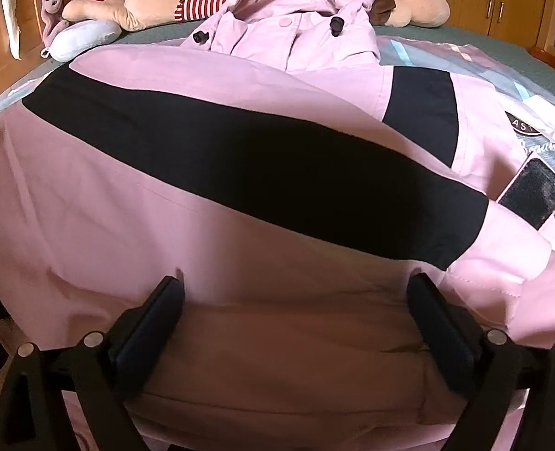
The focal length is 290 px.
> Looking at this photo, is the spot at column 321, row 391 or the spot at column 327, row 57 farther from where the picture was taken?
The spot at column 327, row 57 is deeper.
> The spot at column 323, row 445 and the spot at column 77, row 278: how much farther off is the second one?
The spot at column 77, row 278 is farther by 38 mm.
> am i right that the spot at column 282, row 68 is further from camera than the spot at column 287, row 252
(Y/N)
Y
> How far into the scene is the spot at column 339, row 341, counting from the camera?
About 97 mm.
